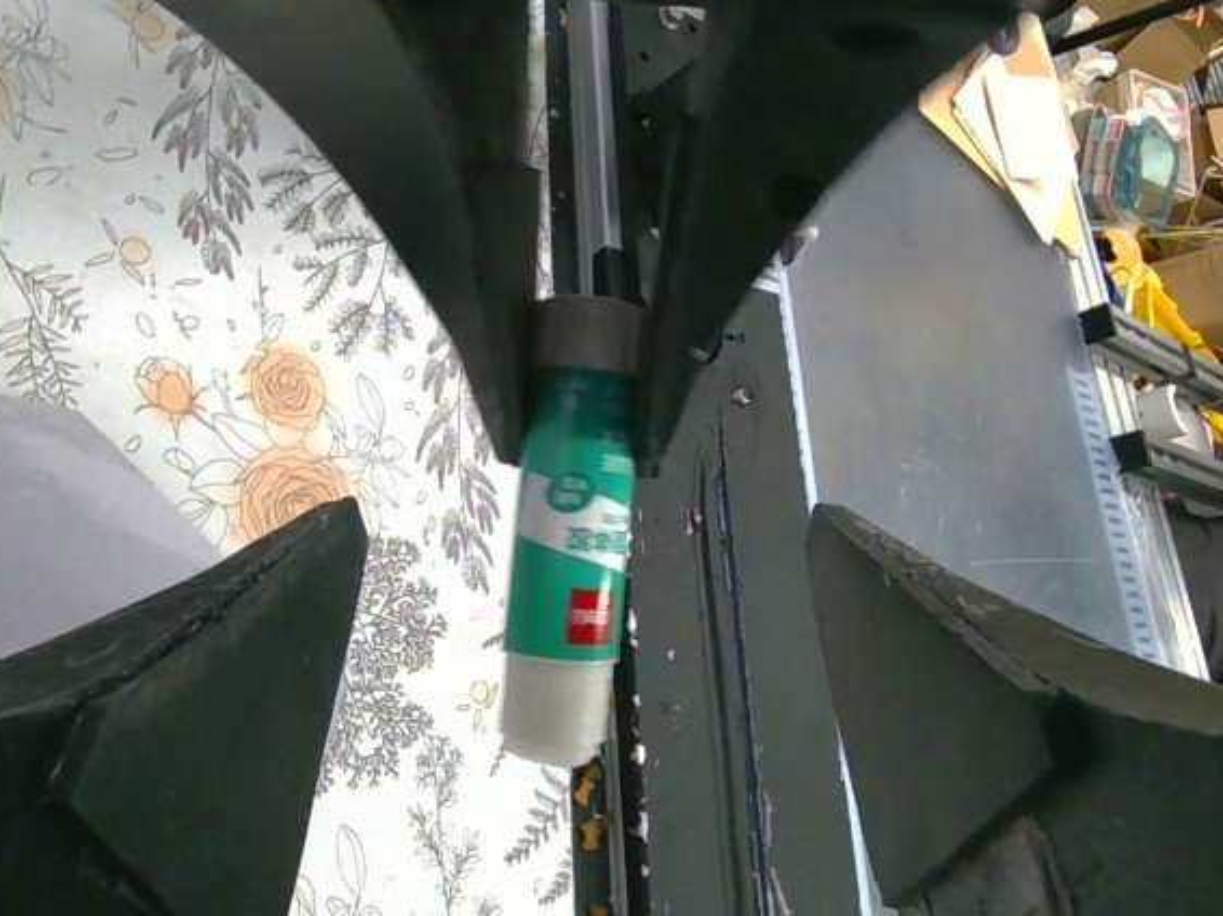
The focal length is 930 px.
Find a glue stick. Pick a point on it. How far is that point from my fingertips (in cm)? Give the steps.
Where the fingertips would meet: at (580, 524), depth ≈ 14.9 cm
Glue stick: at (567, 582), depth ≈ 15.1 cm
Ahead = object depth - fingertip depth = 15.1 - 14.9 = 0.2 cm
Right of the fingertips ≈ -0.2 cm
Down from the fingertips ≈ 1.0 cm
Distance = √(ahead² + right² + down²) = √(0.2² + (-0.2)² + 1.0²) = 1.0 cm
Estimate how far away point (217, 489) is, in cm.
29.3
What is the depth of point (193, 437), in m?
0.29
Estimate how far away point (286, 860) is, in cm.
11.4
